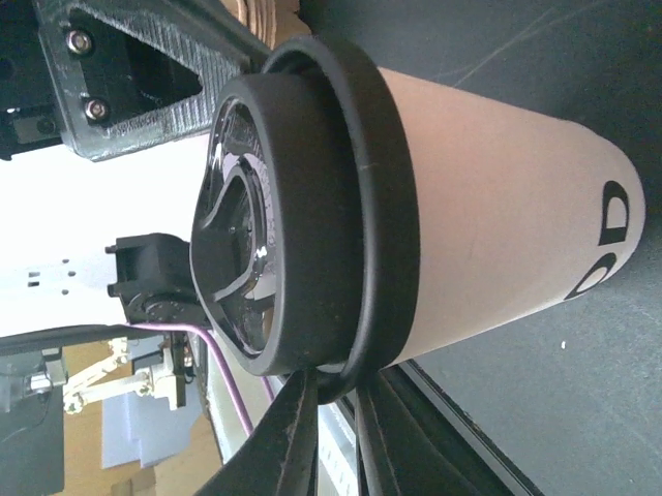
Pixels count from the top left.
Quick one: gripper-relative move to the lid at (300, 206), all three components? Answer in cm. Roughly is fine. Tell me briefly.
Roughly 1 cm left, 5 cm up and 1 cm back.
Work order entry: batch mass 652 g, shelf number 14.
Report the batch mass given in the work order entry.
The batch mass is 652 g.
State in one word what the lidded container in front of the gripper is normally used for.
Drinking
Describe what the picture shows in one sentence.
A pale cup with a black lid and dark lettering lies on a dark surface close to black gripper parts, with a purple cable and other equipment in the background.
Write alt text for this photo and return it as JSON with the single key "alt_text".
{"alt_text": "Wrist-camera view of a pale cup with a black lid lying on its side on a dark surface, with black gripper parts nearby"}
